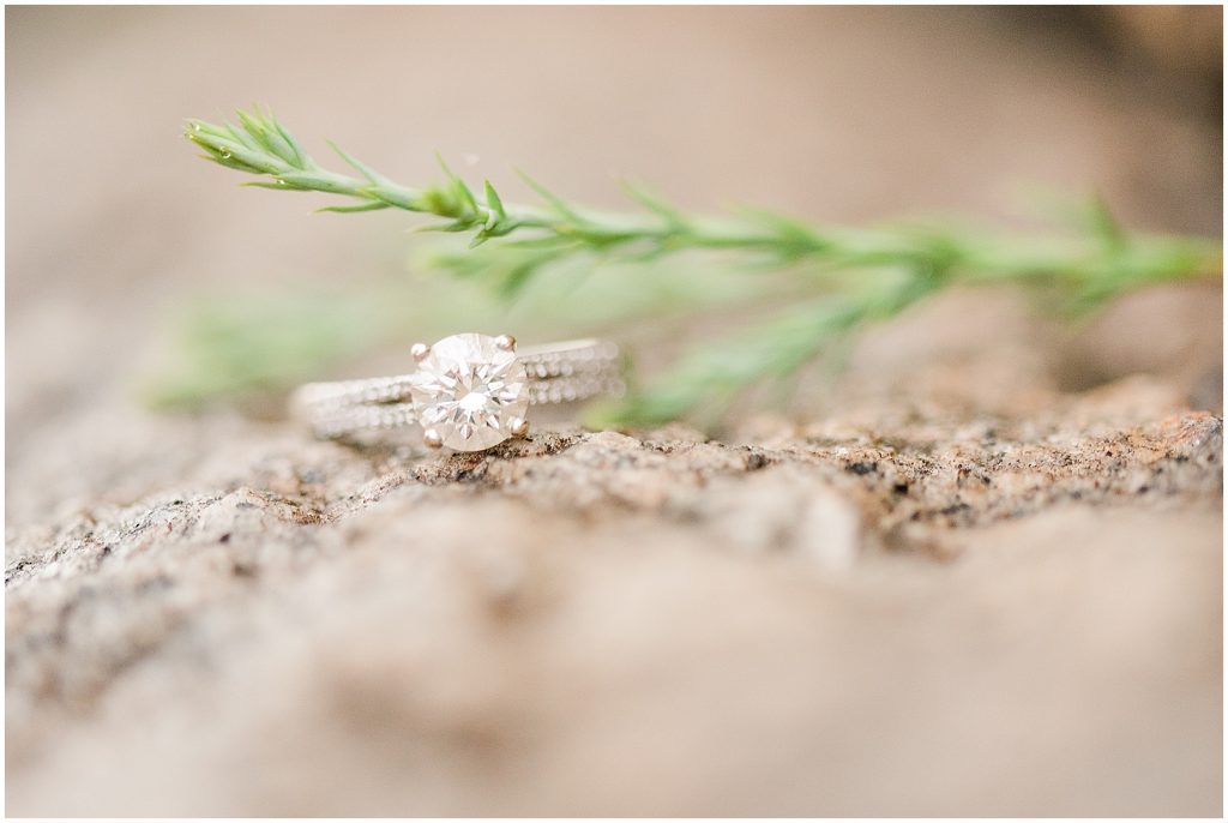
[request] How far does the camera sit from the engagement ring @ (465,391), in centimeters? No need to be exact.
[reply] 7 centimeters
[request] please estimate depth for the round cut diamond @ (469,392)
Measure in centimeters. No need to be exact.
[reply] 7 centimeters
